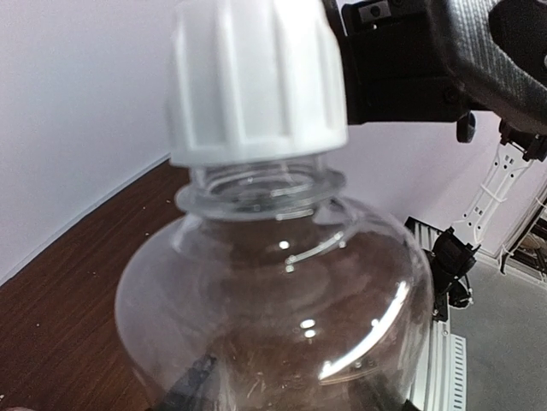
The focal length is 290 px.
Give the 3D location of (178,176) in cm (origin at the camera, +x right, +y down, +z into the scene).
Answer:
(-26.7, -9.7, 71.0)

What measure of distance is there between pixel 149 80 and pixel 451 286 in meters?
0.85

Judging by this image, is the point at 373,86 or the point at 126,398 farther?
the point at 126,398

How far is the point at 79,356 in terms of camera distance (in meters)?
0.32

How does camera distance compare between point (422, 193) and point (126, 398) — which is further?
point (422, 193)

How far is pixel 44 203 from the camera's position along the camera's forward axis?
442 mm

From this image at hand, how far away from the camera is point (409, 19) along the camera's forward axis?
94 mm

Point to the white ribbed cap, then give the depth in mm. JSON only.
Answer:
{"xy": [257, 82], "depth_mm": 39}

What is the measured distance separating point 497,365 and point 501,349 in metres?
0.05

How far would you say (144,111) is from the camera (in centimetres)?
64.4

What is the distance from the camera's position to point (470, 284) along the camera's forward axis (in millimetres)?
576

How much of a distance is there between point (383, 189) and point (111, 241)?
65.7 centimetres

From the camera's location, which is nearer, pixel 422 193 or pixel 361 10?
pixel 361 10

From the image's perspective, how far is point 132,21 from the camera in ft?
1.57

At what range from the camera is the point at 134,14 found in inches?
18.63

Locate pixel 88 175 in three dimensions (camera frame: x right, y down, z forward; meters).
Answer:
(-0.428, -0.087, 0.538)

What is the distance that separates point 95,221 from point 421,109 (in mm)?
628

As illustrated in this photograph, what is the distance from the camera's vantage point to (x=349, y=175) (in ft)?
2.41
